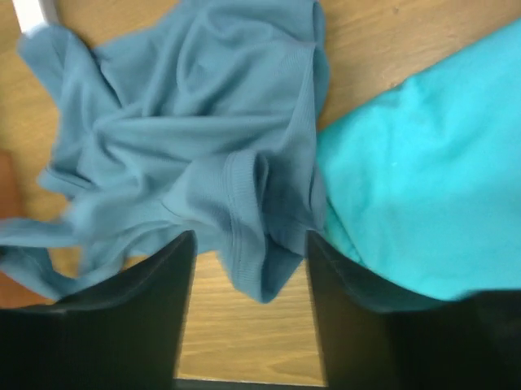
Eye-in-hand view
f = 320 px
Is the cloth located at (x=187, y=133) positioned less than 0.2 meters from the arm's fingertips? Answer in JSON.
Answer:
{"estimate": true}
